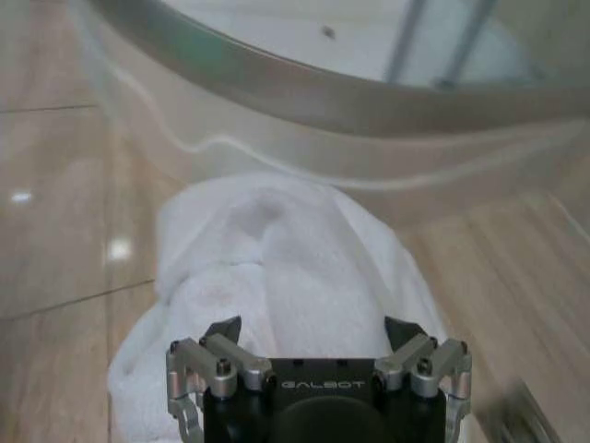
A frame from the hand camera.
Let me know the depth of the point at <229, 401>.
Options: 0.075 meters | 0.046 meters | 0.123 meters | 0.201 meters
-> 0.123 meters
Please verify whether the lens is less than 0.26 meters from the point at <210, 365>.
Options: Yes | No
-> Yes
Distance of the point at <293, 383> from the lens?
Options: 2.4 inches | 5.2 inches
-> 5.2 inches
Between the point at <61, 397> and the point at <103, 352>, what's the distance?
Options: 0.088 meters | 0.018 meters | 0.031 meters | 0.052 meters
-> 0.052 meters
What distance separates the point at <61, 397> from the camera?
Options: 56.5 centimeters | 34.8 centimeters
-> 34.8 centimeters
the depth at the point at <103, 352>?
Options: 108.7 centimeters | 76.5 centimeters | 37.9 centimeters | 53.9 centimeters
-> 37.9 centimeters
